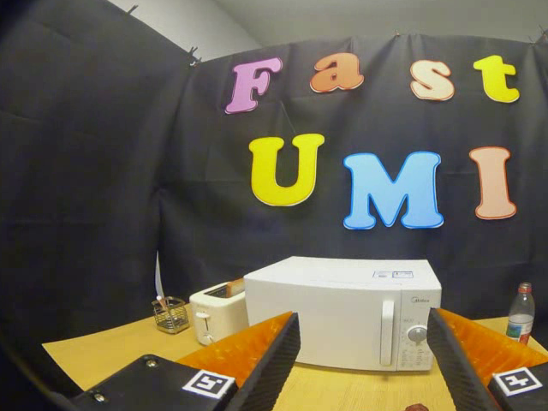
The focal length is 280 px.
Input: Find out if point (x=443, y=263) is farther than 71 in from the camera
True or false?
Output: False
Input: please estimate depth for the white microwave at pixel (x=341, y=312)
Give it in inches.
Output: Approximately 18.8 in.
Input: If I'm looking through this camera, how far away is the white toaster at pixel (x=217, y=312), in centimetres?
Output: About 60.5 cm.
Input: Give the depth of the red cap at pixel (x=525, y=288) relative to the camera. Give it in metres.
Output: About 0.369 m from the camera.
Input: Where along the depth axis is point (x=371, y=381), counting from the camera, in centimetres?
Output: About 43.1 cm from the camera.
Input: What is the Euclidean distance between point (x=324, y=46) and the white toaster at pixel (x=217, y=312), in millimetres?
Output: Somewhere around 1276 mm.
